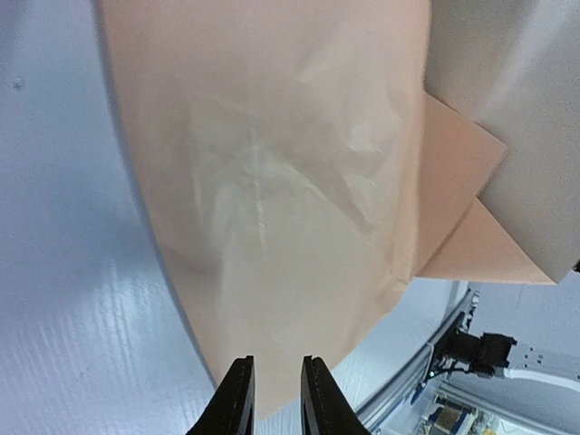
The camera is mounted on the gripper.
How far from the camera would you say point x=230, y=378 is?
7.7 centimetres
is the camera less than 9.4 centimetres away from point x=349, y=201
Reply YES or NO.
NO
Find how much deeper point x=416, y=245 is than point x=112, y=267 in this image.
18.6 centimetres
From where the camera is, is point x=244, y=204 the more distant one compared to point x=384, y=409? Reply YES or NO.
NO
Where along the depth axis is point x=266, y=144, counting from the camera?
15.2 centimetres
